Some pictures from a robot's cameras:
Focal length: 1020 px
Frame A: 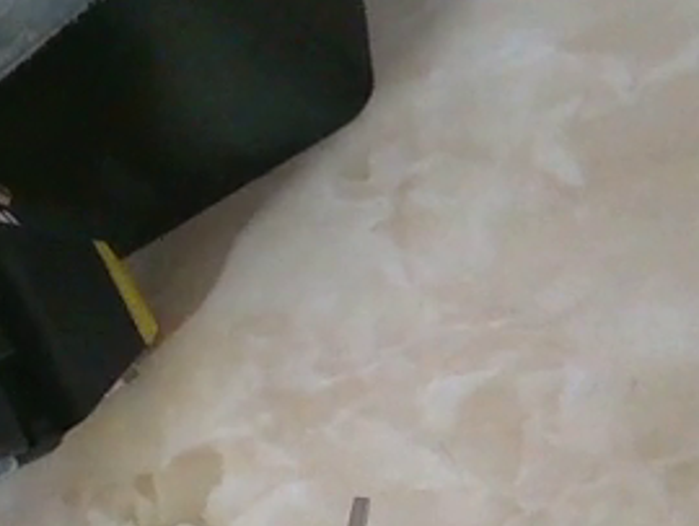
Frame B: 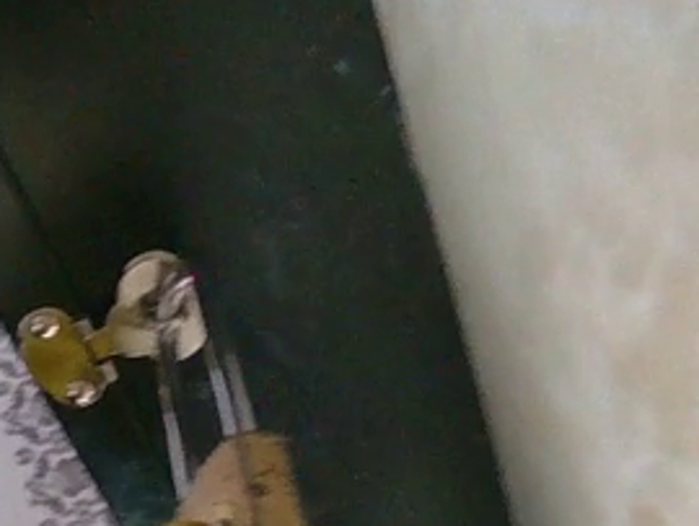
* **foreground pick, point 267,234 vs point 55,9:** point 55,9
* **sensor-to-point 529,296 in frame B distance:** 16.5 cm
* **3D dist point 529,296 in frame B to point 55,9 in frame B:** 9.0 cm
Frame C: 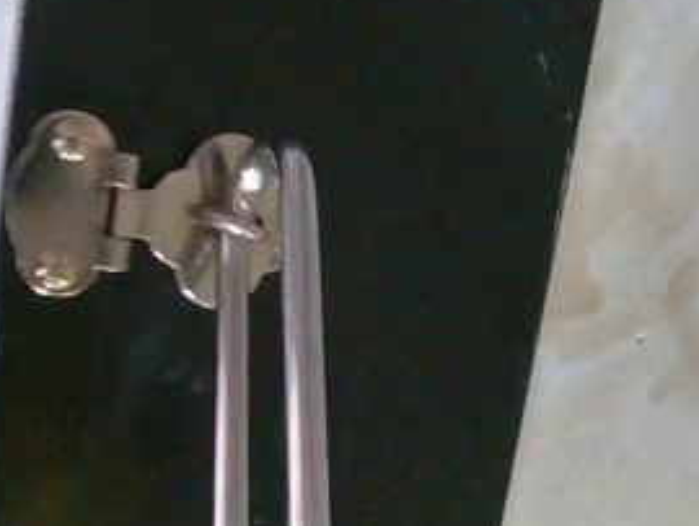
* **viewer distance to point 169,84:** 12.6 cm
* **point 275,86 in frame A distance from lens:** 29.5 cm
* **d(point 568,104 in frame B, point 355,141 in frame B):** 7.7 cm
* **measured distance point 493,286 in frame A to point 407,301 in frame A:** 2.6 cm
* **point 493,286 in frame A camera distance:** 25.8 cm
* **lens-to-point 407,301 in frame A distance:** 27.3 cm
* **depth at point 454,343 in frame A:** 25.8 cm
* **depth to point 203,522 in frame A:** 28.8 cm
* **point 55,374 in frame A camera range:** 26.1 cm
